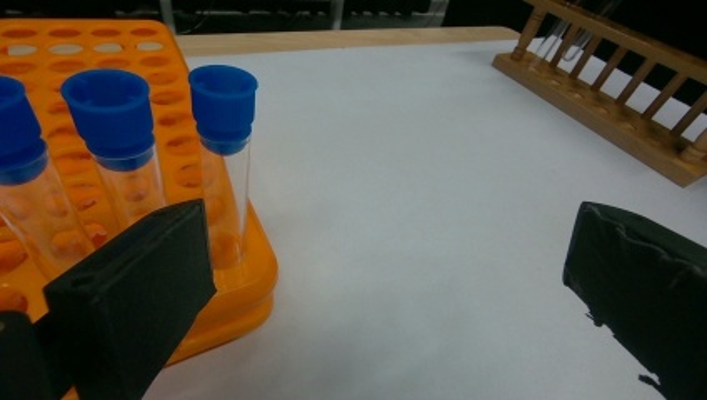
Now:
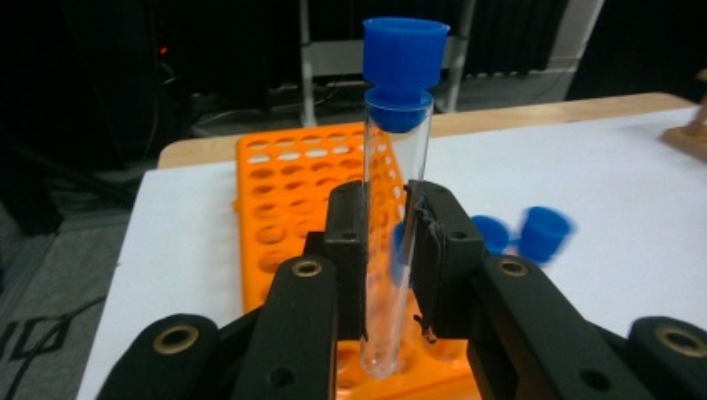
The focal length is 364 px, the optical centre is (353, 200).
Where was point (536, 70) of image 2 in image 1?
[417, 12]
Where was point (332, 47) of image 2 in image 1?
out of view
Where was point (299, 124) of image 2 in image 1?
hidden
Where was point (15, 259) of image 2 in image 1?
out of view
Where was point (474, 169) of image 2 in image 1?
[302, 86]
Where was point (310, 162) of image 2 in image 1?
[51, 60]
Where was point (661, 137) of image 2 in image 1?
[492, 62]
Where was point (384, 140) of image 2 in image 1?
moved
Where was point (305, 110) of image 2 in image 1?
hidden
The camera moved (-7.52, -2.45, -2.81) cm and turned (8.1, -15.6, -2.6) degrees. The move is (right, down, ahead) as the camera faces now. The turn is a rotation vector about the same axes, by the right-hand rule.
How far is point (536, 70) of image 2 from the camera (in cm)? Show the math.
Match in image 1: (417, 12)
Lens distortion: small
Without the rotation = (417, 12) rotated by (-8.1, 15.6, 2.6) degrees = (527, 65)
Disparity in x = 527 - 536 = -9 px, too small to triangulate
Depth by eye ≈ 252.7 cm
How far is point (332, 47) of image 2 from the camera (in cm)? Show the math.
Match in image 1: out of view, so can't triangulate
Depth by eye ≈ 164.1 cm
